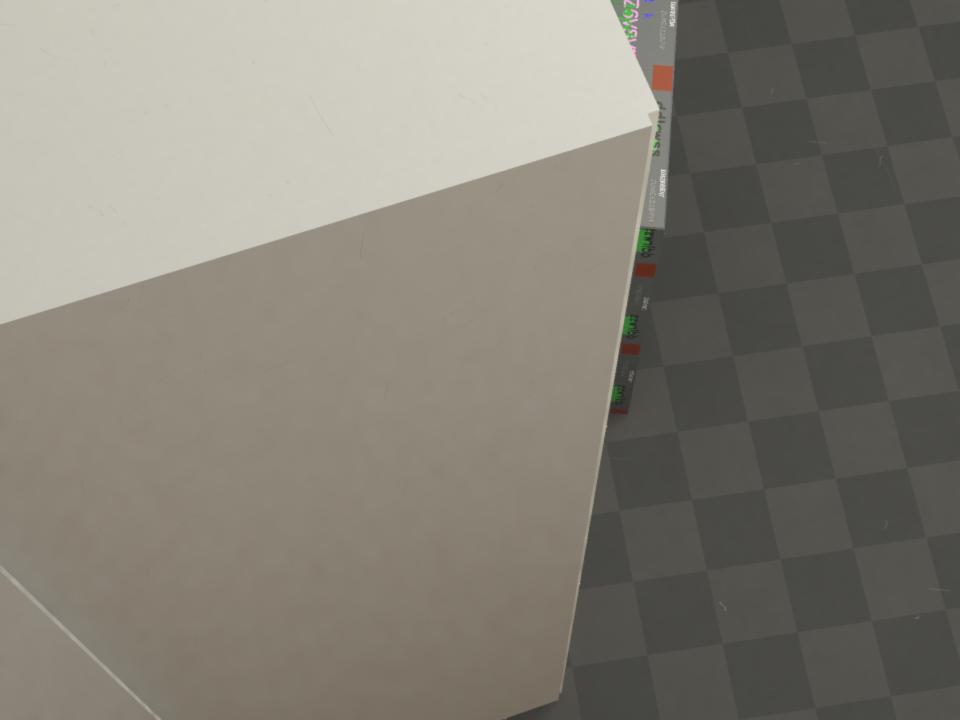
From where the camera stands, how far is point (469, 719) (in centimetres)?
100.9

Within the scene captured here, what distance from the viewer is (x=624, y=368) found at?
1.055 m

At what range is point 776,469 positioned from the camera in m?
1.113

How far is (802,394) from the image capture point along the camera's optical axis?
44.70 inches

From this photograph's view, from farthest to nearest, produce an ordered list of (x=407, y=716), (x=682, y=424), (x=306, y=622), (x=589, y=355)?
(x=682, y=424) → (x=407, y=716) → (x=306, y=622) → (x=589, y=355)

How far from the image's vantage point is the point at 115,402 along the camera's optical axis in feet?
1.424

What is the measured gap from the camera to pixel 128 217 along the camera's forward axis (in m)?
0.388

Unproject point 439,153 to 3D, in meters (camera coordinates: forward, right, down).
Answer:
(0.394, -0.010, -0.051)

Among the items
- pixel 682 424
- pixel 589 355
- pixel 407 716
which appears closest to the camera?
pixel 589 355

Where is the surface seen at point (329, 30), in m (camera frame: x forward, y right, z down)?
(0.409, -0.039, -0.085)

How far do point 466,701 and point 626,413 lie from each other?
26.6cm

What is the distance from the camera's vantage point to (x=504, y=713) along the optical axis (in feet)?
3.381

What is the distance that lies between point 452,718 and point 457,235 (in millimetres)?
628

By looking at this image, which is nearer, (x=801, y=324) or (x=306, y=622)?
(x=306, y=622)

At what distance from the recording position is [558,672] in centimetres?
97.0

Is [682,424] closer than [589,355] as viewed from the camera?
No

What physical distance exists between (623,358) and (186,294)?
668mm

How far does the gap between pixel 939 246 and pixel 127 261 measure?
907 millimetres

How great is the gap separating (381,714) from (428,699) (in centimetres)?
2.8

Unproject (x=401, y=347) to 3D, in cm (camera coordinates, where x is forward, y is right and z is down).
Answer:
(46.5, -2.3, -0.4)

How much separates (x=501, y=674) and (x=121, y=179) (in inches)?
22.95

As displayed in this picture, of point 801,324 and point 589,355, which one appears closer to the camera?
point 589,355

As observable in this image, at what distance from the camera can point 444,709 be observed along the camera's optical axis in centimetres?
95.4
